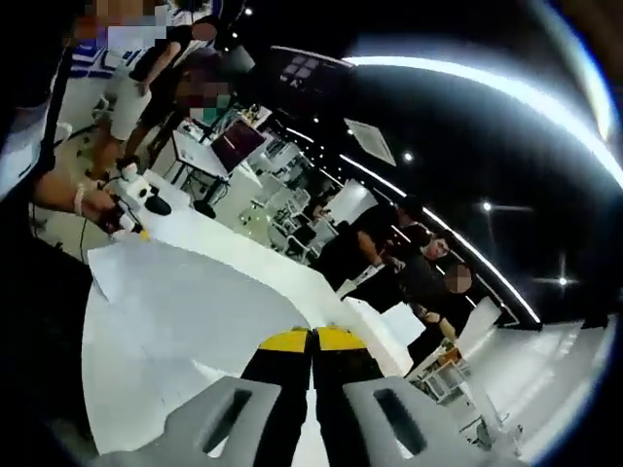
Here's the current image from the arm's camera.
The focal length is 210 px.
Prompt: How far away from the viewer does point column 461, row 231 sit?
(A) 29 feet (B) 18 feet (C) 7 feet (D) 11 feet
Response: (D)

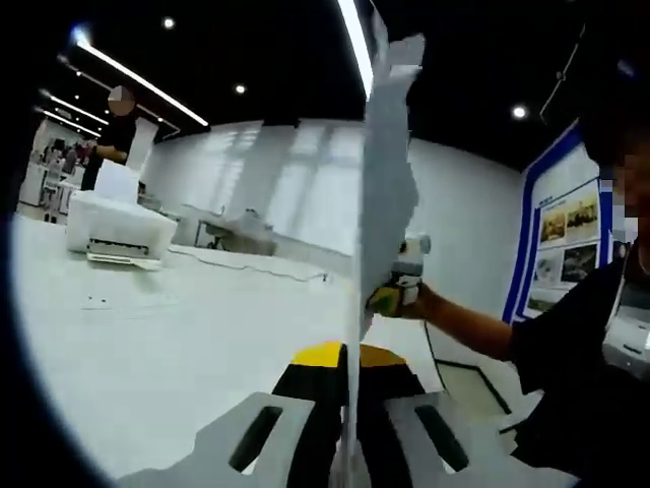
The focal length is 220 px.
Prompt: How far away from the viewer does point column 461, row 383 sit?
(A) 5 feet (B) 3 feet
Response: (A)

